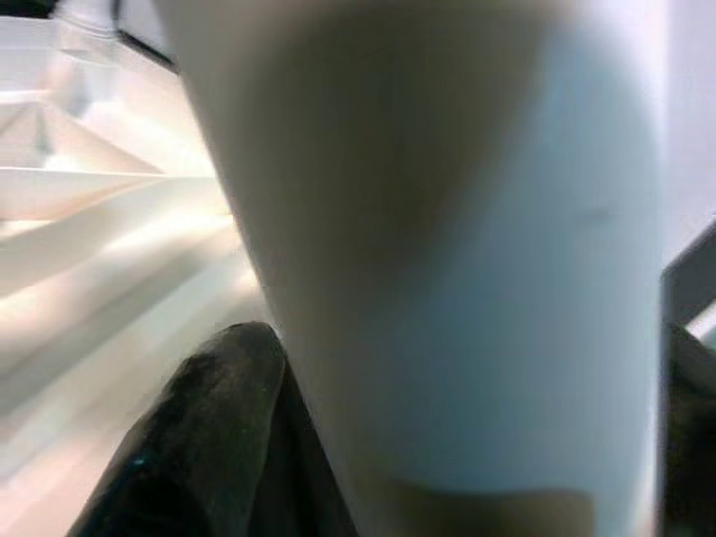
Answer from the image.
(1) Give me the range from the camera to pixel (182, 333). (in centimetres)
Solution: Roughly 21.2 cm.
(2) Of pixel (130, 314) and pixel (275, 413), which is a longer way from the camera?
Solution: Pixel (130, 314).
(3) whats closer to the camera pixel (699, 478) or pixel (75, 128)
Solution: Pixel (699, 478).
(4) In this picture, how far from the camera is pixel (133, 250) in centimetres?
Solution: Roughly 25.2 cm.
(5) Find the distance between pixel (133, 250) and pixel (130, 314). (in centimetres)
Solution: Roughly 5.2 cm.
(6) What distance separates pixel (699, 478) from pixel (75, 128) in centimetres?
Solution: Roughly 36.2 cm.
(7) Camera-to-pixel (18, 123) range in centimetres?
Solution: Roughly 28.5 cm.
(8) I'd like to know the distance between pixel (182, 333) and pixel (18, 123). (in centimetres)
Solution: Roughly 19.2 cm.
